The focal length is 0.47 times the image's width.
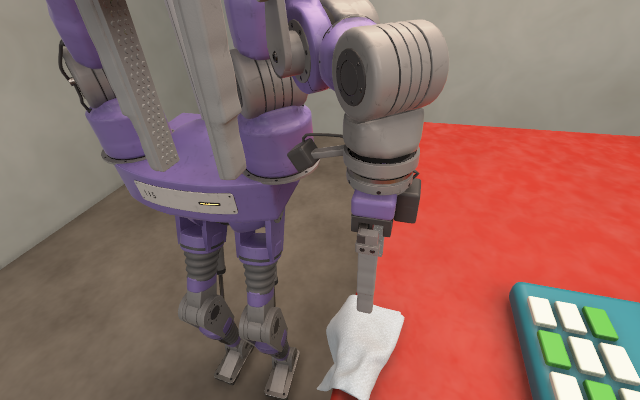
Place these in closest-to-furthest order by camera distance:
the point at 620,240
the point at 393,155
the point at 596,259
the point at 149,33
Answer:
1. the point at 393,155
2. the point at 596,259
3. the point at 620,240
4. the point at 149,33

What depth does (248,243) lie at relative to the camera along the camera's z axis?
78.8cm

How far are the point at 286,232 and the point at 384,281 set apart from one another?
1288 mm

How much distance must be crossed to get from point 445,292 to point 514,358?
12.7 cm

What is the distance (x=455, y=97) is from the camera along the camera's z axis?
2.401 metres

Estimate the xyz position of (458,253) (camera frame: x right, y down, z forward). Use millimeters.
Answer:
(265, 102, 597)

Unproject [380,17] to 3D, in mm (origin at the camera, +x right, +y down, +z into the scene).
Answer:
(434, -1308, 2239)

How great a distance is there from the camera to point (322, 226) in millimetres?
1831

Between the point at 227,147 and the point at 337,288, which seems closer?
the point at 227,147

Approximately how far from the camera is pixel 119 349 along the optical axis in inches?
49.58

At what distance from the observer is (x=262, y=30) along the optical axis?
0.451 m

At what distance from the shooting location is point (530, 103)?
7.487 ft

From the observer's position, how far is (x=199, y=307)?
0.881m

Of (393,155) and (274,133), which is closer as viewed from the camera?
(393,155)

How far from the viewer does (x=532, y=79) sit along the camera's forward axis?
2.195 m

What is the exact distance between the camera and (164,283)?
152.8 centimetres

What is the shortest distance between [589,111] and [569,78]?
29.7 centimetres

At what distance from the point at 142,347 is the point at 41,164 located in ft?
4.189

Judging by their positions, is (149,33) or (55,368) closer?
(55,368)

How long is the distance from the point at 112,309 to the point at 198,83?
1.633m

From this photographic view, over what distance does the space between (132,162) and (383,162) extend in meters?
0.614

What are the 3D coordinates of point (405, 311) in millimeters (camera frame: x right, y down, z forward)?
(137, 178, 499)

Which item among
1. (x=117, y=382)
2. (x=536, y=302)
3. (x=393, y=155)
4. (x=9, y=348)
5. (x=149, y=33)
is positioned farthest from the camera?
(x=149, y=33)
